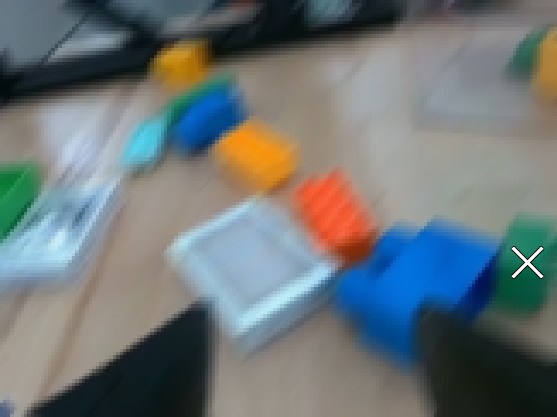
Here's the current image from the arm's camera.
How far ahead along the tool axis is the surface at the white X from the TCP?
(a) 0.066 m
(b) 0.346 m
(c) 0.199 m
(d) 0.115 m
d
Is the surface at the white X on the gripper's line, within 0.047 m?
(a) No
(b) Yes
a
